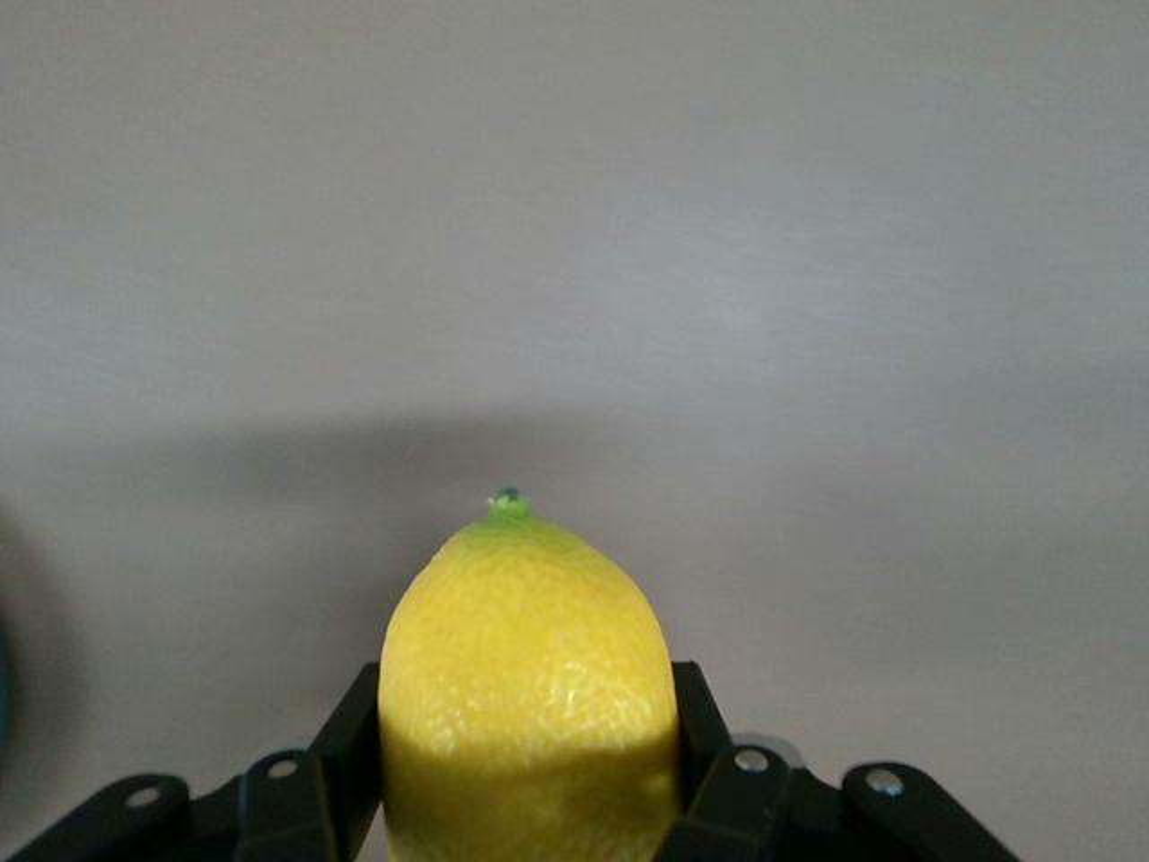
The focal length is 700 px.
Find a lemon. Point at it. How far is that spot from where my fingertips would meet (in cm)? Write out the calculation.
Where the fingertips would meet: pixel (533, 686), depth ≈ 16.4 cm
Lemon: pixel (528, 710), depth ≈ 12.3 cm
Forward = object depth − fingertip depth = 12.3 − 16.4 = -4.1 cm
Right of the fingertips ≈ 0.2 cm
Down from the fingertips ≈ -1.1 cm
Total distance = √(forward² + right² + down²) = √((-4.1)² + 0.2² + (-1.1)²) = 4.2 cm
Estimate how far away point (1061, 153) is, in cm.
27.3
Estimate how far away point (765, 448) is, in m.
0.284
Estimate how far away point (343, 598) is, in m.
0.290
